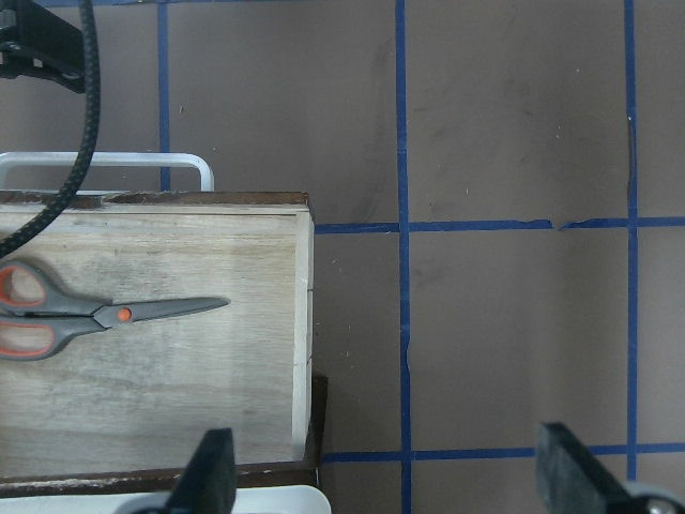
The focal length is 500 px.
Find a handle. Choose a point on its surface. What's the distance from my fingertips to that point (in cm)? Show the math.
Where the fingertips would meet: pixel (381, 437), depth ≈ 16.0 cm
Handle: pixel (27, 339), depth ≈ 39.1 cm
Forward = object depth − fingertip depth = 39.1 − 16.0 = 23.1 cm
Right of the fingertips ≈ -26.2 cm
Down from the fingertips ≈ 0.6 cm
Total distance = √(forward² + right² + down²) = √(23.1² + (-26.2)² + 0.6²) = 34.9 cm
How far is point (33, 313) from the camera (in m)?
0.39
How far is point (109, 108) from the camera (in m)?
0.51
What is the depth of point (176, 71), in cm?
50.5
